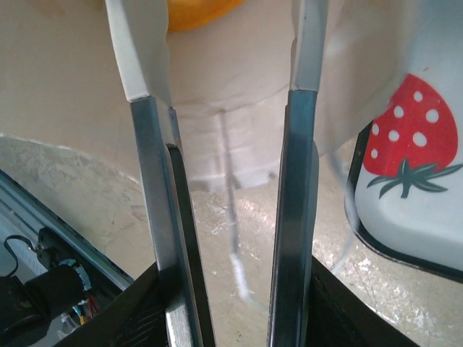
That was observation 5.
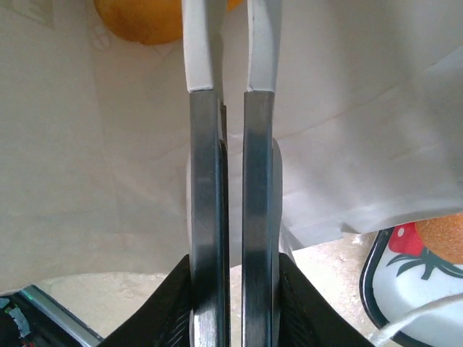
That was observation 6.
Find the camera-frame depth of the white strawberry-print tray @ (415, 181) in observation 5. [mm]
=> 198 mm
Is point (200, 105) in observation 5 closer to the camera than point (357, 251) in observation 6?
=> No
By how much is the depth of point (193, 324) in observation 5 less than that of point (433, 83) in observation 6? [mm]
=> 77 mm
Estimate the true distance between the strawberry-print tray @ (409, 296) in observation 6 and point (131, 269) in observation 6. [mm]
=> 229 mm
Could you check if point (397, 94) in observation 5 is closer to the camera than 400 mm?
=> Yes
